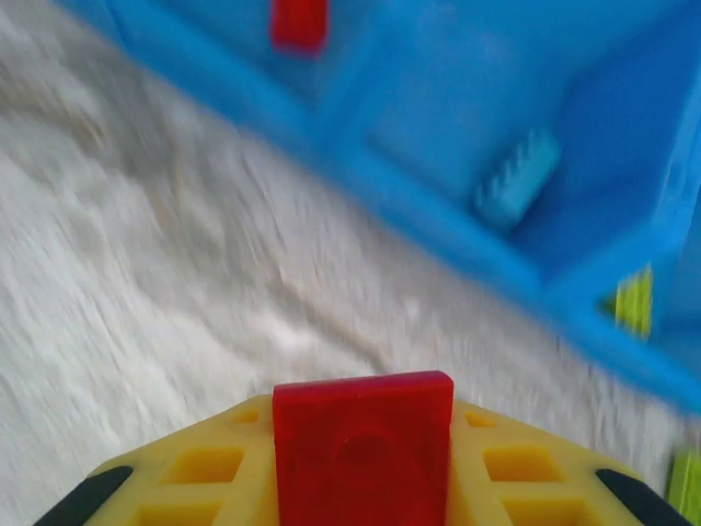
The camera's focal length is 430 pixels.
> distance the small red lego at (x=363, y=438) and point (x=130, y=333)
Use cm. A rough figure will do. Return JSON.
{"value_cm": 19}
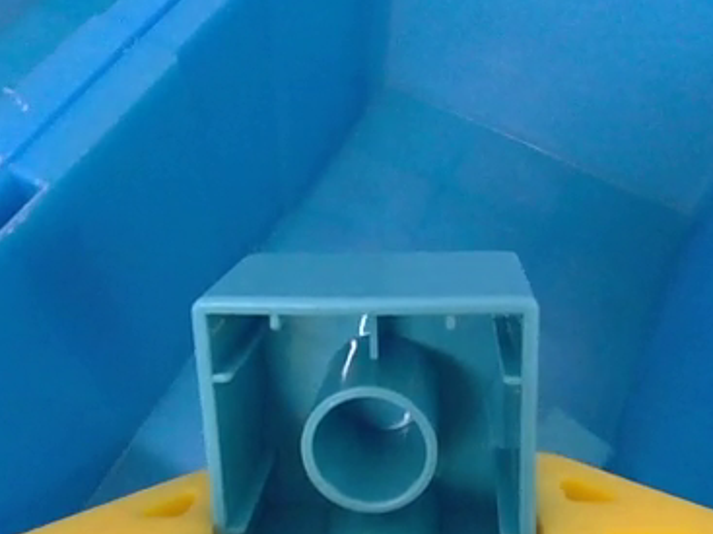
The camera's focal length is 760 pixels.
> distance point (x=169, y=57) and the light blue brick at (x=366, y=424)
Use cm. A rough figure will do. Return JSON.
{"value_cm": 11}
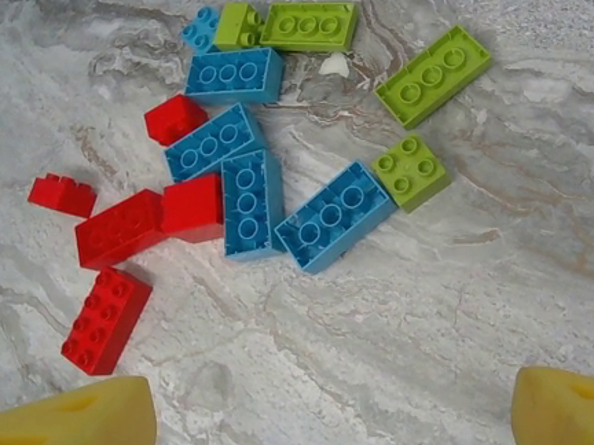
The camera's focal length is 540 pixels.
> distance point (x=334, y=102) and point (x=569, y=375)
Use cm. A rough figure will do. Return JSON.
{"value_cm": 28}
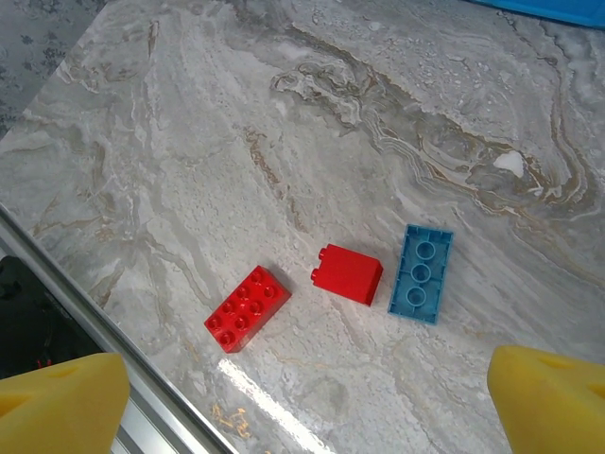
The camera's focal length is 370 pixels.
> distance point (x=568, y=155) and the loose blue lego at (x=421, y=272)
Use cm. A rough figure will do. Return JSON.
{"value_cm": 14}
